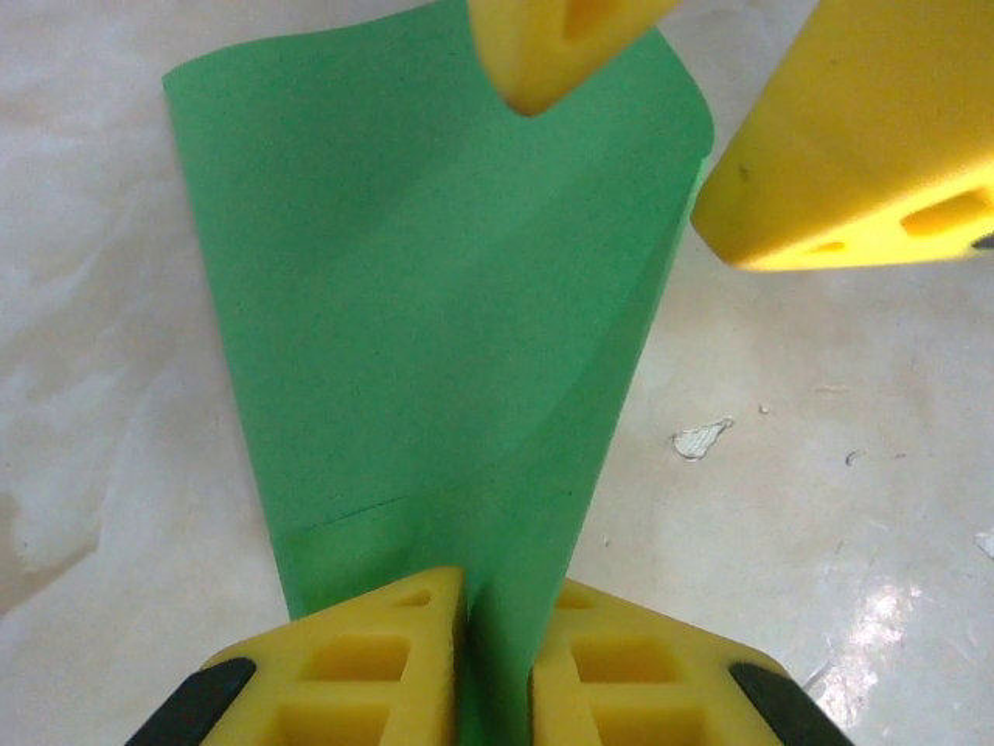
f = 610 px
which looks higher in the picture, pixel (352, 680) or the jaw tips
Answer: The jaw tips.
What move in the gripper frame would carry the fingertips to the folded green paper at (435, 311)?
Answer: Left 11 millimeters, then up 32 millimeters, then forward 42 millimeters.
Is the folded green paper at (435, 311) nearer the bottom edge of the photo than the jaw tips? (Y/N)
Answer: N.
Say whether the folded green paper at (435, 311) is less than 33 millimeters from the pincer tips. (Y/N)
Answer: N.
